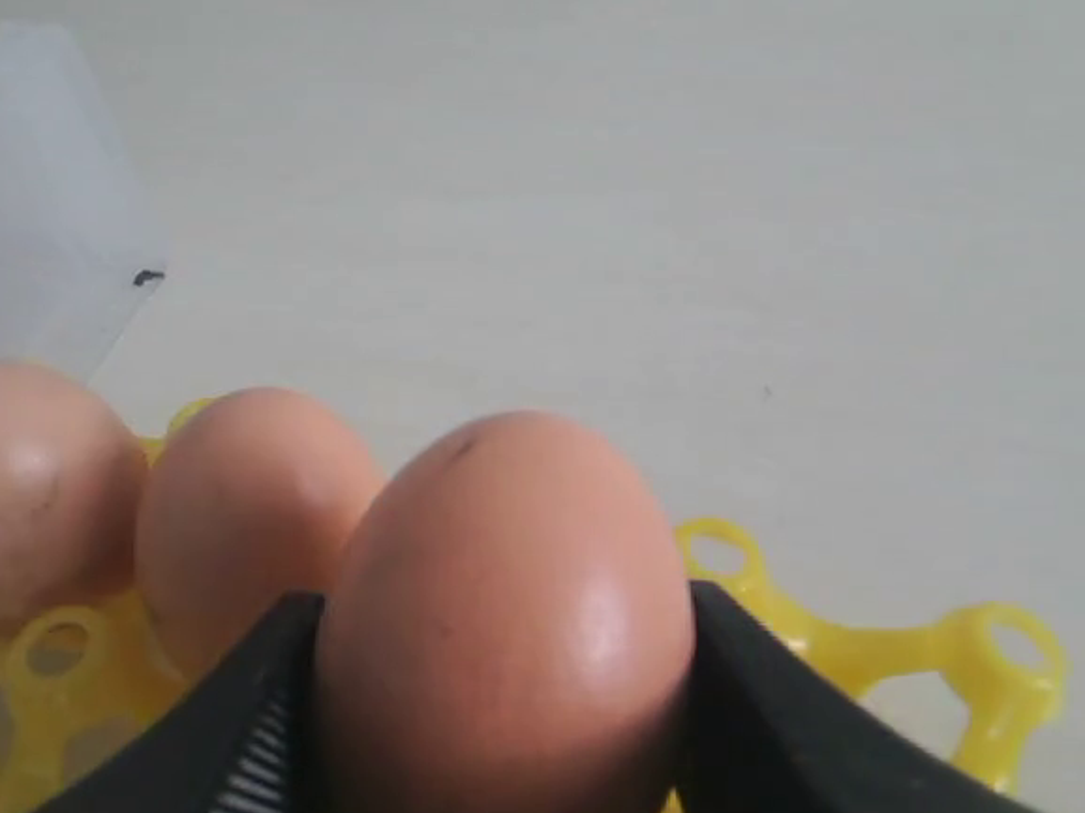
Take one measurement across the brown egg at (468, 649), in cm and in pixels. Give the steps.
Actual size: about 4.0 cm
Endpoints: (318, 649), (691, 649)
Size in the image = 691 - 318 = 373 px
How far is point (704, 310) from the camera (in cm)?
24.8
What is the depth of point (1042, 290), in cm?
25.0
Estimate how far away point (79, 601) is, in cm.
15.5
